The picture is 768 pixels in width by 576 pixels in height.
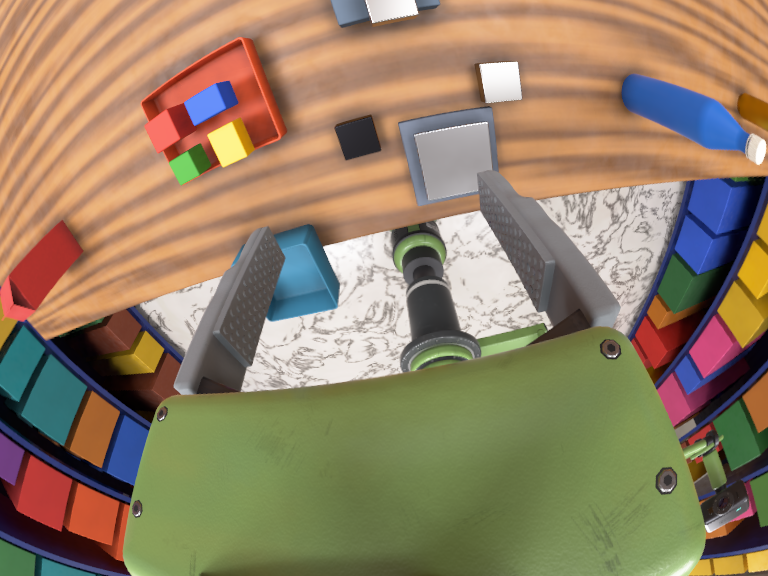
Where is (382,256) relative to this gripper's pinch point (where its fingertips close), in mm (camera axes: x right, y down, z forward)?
(-3, -130, 1425)

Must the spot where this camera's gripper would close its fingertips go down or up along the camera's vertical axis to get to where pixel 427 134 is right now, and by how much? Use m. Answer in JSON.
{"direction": "up", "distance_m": 0.159}

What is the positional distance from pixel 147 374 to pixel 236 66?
250.3 centimetres

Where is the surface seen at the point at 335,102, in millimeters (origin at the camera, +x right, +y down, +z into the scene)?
(-63, -241, 335)

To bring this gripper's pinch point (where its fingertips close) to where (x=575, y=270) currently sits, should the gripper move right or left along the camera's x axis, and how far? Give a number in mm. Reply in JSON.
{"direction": "right", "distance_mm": 57}

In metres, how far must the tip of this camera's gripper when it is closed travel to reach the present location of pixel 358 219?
0.33

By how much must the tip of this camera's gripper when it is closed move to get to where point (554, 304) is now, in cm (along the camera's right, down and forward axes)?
(5.7, 4.0, -6.0)

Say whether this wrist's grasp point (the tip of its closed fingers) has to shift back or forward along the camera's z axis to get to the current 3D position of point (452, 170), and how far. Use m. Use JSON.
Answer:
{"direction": "forward", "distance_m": 0.234}

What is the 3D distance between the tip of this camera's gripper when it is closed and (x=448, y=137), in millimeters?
271

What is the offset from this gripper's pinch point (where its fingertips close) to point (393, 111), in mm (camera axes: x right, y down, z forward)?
(18, -197, 205)

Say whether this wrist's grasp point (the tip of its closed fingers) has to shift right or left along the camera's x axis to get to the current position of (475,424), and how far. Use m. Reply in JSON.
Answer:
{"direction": "right", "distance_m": 0.018}

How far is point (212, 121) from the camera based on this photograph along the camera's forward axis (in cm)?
32.9

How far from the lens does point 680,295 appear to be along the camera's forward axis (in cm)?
141.3

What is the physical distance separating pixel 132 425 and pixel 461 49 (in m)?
2.48

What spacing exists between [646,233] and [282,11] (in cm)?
227.5

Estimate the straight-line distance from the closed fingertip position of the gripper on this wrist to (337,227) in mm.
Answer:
337

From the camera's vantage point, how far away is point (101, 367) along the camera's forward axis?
1.77 metres

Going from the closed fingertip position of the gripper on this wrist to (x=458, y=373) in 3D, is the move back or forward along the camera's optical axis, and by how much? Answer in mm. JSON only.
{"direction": "back", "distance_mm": 95}

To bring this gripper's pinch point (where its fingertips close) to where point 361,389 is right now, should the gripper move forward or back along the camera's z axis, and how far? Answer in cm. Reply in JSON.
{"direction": "back", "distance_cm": 9.3}

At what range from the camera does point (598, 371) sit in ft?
0.12
